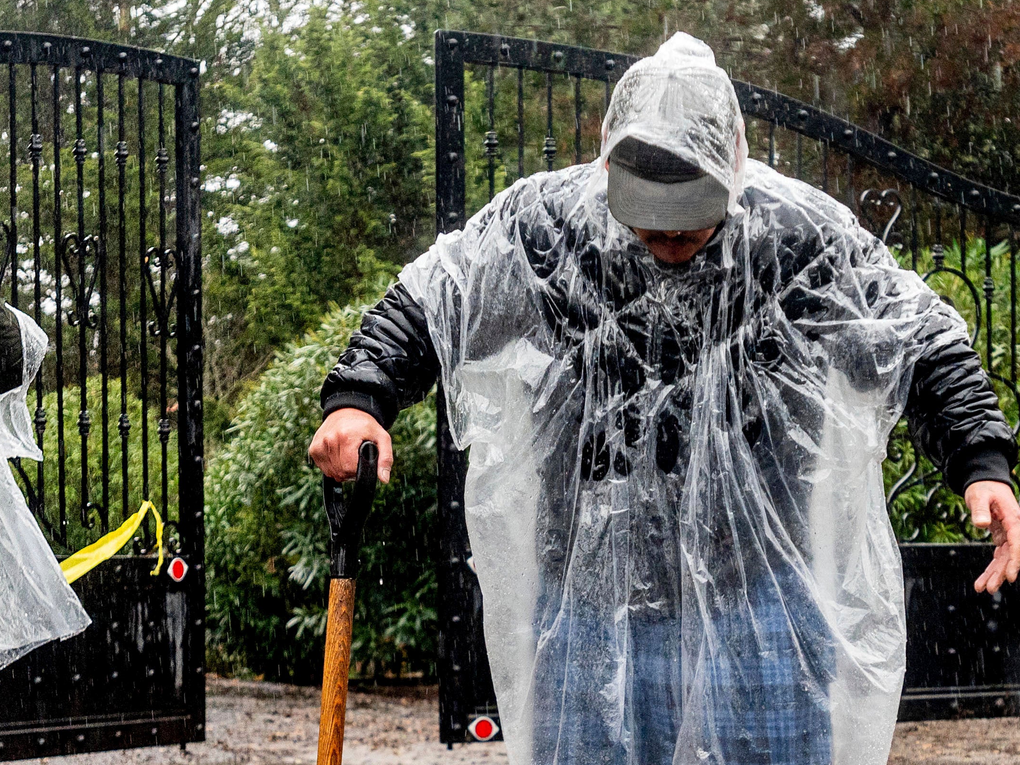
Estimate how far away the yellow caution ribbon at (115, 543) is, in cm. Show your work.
Endpoints: (67, 584), (161, 517)
Real span ~ 40.8 cm
Span in the image = sqrt((161 - 67)**2 + (584 - 517)**2) = 115 px
Focal length ~ 1960 px
Distance = focal length * real span / span in the image = 1960 * 40.8 / 115 = 695.4 cm
